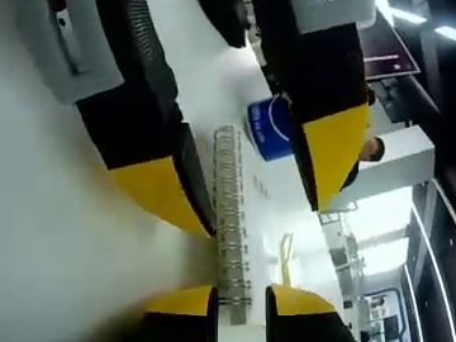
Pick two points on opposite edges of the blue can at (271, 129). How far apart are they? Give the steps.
Real size ≈ 5.8 cm
Opposite edges: (264, 99), (278, 159)
Apparent size = √((278 − 264)² + (159 − 99)²) = 62 px
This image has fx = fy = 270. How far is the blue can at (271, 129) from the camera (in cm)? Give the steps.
Depth = focal length × real size ÷ apparent size = 270 × 5.8 ÷ 62 = 25.3 cm
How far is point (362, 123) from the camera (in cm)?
6.8
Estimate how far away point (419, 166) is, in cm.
358.0
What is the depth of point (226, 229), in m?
0.129
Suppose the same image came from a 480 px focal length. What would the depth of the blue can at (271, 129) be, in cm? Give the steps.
Depth = focal length × real size ÷ apparent size = 480 × 5.8 ÷ 62 = 44.9 cm
